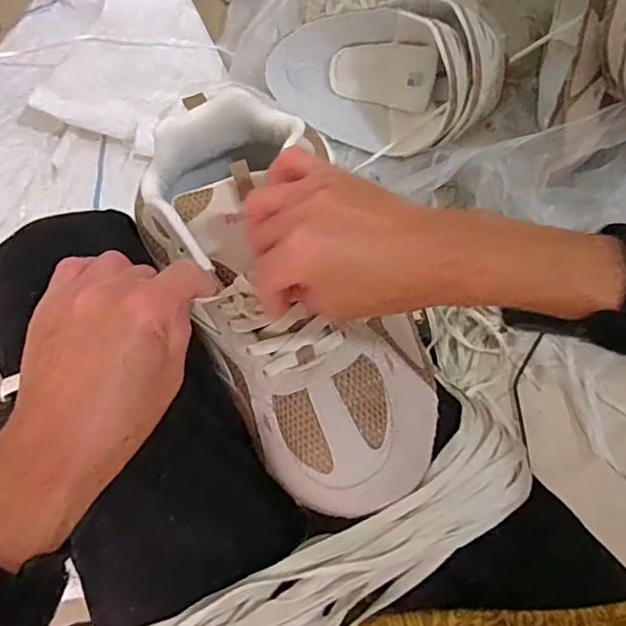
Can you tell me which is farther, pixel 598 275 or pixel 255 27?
pixel 255 27

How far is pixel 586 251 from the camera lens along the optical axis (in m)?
0.249

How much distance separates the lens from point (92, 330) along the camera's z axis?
0.232m

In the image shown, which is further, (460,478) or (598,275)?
(460,478)

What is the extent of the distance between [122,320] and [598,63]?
56.3 centimetres

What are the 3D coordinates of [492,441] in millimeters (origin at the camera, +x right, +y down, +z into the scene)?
(112, 76, 366)

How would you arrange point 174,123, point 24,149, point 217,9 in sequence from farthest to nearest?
point 217,9 > point 24,149 > point 174,123

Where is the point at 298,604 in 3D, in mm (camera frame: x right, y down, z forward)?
(-8, 155, 331)

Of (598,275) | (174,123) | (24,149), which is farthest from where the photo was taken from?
(24,149)

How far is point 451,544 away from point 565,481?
1.452 feet

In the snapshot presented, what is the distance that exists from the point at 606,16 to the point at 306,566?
1.877 feet

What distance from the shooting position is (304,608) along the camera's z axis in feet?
1.086

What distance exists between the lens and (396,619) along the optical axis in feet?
1.113

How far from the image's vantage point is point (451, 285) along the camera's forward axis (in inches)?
9.99

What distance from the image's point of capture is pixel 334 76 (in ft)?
2.272

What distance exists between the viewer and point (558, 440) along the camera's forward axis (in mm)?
715

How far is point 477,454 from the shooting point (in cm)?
35.3

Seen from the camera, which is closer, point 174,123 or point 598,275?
point 598,275

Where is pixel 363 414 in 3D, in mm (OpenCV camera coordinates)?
(28, 54, 325)

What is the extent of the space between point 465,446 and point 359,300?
0.144 metres

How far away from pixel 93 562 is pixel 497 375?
53.2 centimetres

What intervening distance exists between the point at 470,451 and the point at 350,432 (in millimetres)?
81

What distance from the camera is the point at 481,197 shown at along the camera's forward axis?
0.670m
